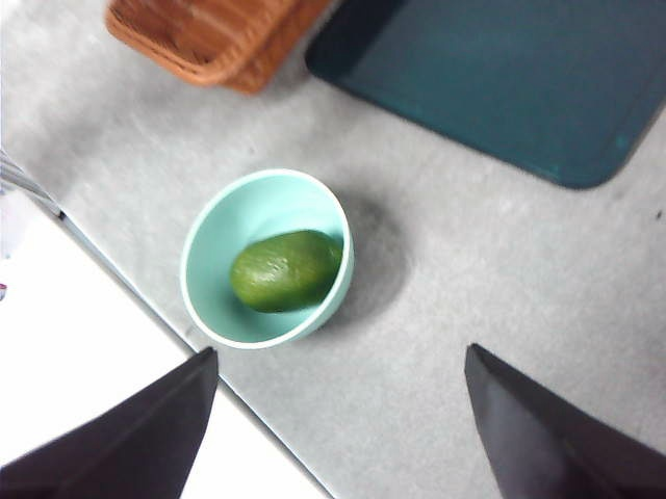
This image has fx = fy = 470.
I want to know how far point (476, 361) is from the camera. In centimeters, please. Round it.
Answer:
approximately 11 cm
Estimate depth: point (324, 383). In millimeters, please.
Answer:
approximately 317 mm
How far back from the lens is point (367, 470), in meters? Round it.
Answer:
approximately 0.29 m
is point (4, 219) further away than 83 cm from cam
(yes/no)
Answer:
no
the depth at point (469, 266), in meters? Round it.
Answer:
approximately 0.31 m
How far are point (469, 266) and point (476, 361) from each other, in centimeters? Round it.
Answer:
approximately 20 cm
